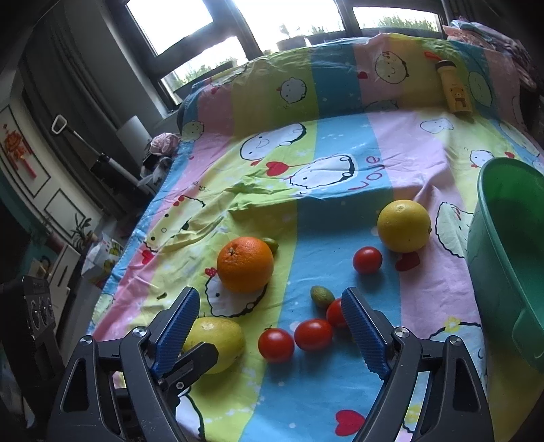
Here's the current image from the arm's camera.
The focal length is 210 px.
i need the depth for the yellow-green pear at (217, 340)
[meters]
about 0.163m

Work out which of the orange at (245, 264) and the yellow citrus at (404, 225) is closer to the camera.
the yellow citrus

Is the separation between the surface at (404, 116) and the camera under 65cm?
yes

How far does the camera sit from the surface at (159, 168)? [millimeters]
about 657mm

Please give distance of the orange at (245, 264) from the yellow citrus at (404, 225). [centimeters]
about 15.6cm

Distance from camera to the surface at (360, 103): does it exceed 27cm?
yes

